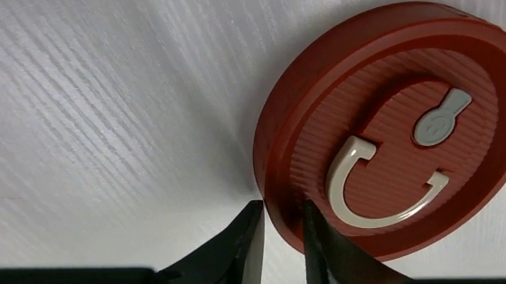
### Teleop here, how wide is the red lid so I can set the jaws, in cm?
10.6

